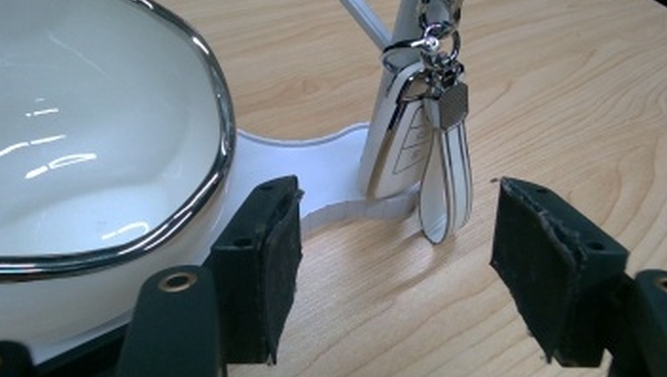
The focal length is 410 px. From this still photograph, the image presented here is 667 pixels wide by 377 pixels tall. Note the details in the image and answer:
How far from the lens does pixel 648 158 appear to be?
0.885 ft

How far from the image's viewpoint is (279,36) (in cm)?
31.2

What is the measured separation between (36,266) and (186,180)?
0.090 m

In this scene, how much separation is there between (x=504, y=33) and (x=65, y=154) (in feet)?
1.104

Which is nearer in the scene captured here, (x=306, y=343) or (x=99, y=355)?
(x=99, y=355)

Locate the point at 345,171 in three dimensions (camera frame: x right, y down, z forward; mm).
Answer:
(7, -9, 223)

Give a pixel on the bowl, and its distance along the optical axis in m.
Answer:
[71,120], 0.186 m

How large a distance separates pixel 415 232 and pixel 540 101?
162 mm

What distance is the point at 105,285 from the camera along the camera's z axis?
0.399ft

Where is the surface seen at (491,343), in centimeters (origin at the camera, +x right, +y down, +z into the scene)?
(7.3, 7.1, 18.5)

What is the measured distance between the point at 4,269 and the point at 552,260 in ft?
0.400

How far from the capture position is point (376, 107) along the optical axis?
172mm

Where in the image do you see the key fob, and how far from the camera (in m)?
(410, 137), 0.174 m

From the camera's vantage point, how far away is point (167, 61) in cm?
17.0

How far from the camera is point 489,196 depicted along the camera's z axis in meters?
0.237

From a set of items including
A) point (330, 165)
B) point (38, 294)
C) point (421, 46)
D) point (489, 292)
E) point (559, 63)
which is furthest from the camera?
point (559, 63)

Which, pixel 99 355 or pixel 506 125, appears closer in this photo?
pixel 99 355

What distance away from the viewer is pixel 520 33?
35.2 centimetres

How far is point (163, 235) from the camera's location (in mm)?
127
